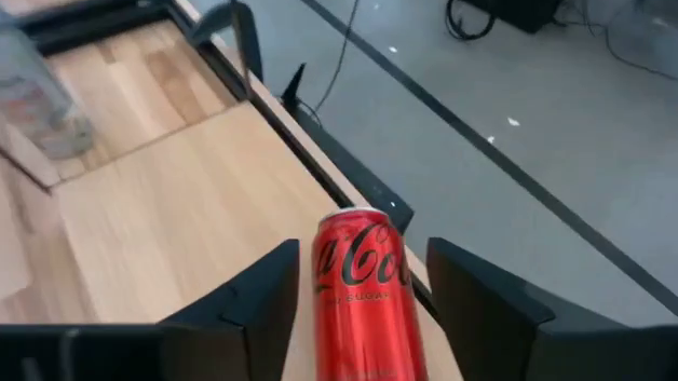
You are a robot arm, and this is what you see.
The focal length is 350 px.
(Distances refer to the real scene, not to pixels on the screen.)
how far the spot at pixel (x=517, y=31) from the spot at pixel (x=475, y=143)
Somewhere around 0.98 m.

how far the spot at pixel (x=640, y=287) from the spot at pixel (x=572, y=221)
Somewhere around 0.30 m.

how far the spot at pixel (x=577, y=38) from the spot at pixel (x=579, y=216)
Somewhere around 1.28 m.

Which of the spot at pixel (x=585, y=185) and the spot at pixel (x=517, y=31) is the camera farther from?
The spot at pixel (x=517, y=31).

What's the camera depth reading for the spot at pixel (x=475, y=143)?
That's 1.59 m.

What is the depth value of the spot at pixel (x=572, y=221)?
Estimated at 1.40 m.

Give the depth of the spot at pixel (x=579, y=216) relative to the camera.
The spot at pixel (x=579, y=216) sits about 1.41 m away.

